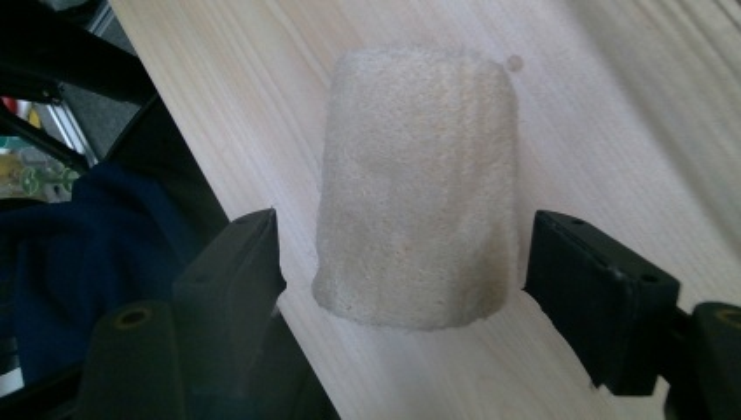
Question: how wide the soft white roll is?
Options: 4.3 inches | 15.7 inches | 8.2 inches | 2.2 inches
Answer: 2.2 inches

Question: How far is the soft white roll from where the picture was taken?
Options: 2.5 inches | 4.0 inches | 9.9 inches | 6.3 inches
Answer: 4.0 inches

